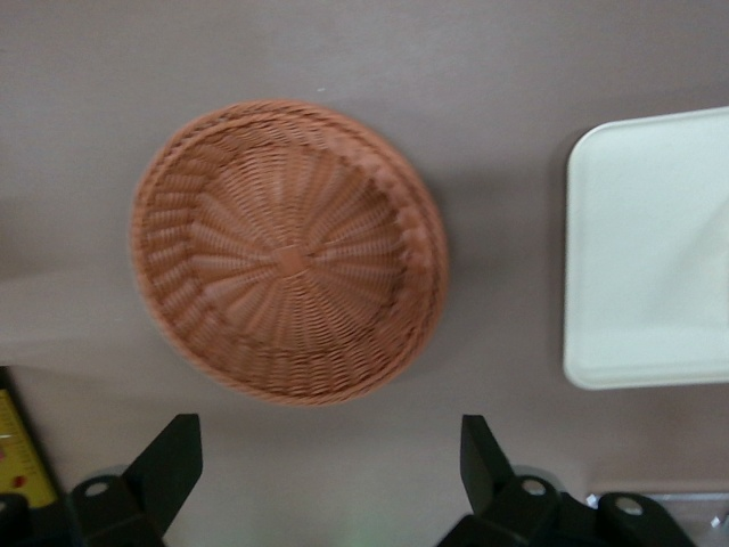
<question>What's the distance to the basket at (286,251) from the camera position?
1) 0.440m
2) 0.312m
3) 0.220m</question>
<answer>1</answer>
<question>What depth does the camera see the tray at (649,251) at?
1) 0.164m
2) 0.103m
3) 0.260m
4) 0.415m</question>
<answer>4</answer>
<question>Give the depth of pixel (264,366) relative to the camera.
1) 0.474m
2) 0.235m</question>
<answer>1</answer>
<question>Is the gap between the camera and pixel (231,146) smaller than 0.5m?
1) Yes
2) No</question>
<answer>1</answer>
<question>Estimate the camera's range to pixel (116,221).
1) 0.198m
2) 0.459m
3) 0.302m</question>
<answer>2</answer>
